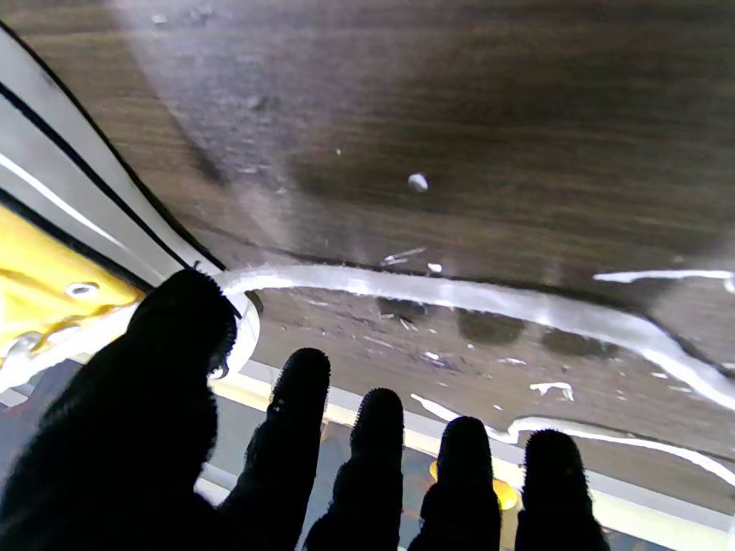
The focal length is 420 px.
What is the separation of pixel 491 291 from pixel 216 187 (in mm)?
86

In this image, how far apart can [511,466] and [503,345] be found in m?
0.271

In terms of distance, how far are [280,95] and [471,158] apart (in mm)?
38

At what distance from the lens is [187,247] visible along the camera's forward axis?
0.160 m

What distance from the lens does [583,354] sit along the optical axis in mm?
147

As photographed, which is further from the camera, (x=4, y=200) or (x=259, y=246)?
(x=259, y=246)

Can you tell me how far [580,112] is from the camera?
64mm

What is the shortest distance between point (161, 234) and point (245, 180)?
5.3cm

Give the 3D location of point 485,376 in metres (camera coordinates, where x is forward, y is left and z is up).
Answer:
(0.218, -0.061, -0.053)

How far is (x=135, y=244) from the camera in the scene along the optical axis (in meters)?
0.135

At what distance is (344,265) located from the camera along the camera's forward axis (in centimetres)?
14.3

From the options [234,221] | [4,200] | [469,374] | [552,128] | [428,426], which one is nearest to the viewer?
[552,128]

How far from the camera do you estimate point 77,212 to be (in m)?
0.114

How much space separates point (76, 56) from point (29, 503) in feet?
0.295

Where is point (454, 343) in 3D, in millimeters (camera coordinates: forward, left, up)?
(186, -38, -31)

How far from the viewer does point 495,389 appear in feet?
0.756

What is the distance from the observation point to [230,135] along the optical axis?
97 mm

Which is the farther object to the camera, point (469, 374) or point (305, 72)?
point (469, 374)

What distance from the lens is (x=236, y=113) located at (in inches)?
3.52

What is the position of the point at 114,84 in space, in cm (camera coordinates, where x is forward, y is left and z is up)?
(9.4, 5.8, 4.3)

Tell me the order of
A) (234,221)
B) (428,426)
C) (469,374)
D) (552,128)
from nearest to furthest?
(552,128) → (234,221) → (469,374) → (428,426)

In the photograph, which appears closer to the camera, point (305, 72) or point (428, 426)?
point (305, 72)

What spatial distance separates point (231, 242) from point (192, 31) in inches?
3.62
